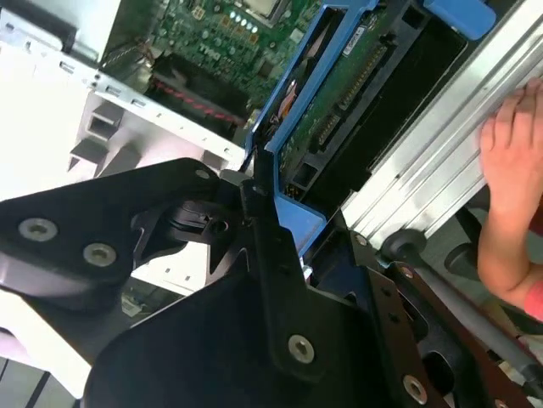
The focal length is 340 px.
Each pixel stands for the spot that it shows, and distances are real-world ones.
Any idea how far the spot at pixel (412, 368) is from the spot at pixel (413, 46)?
0.09 m
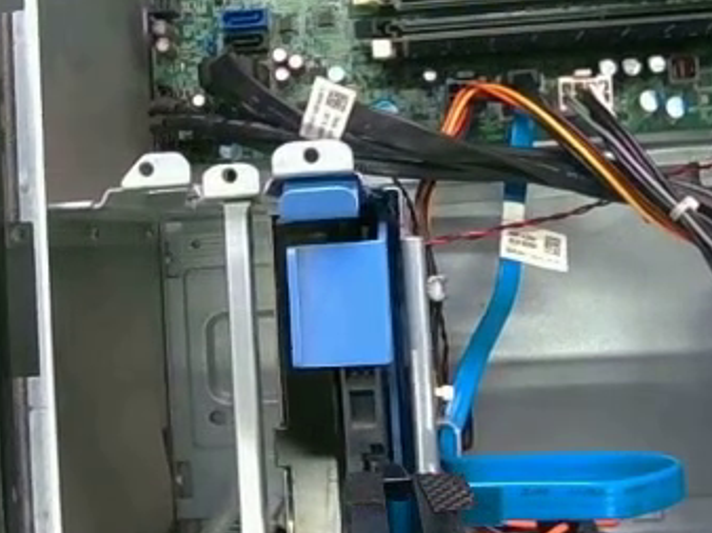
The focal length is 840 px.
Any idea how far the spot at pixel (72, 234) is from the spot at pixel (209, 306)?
0.10 m
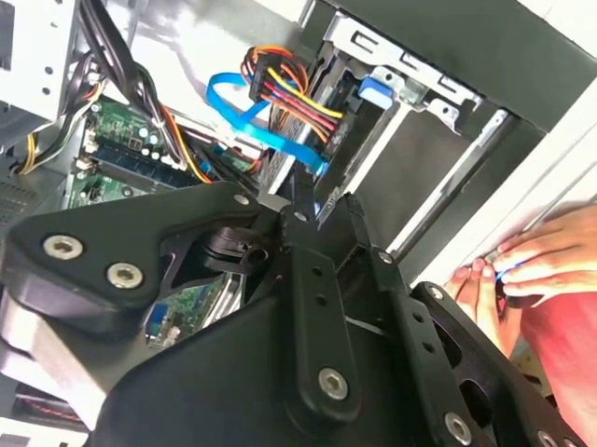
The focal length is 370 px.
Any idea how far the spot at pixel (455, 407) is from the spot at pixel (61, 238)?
0.08 m
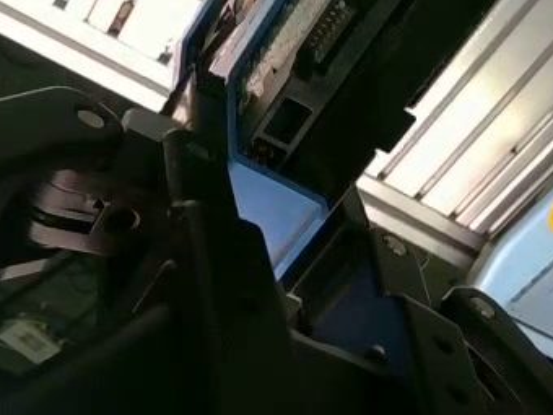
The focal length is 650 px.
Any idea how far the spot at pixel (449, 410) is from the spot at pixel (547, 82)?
0.46 m
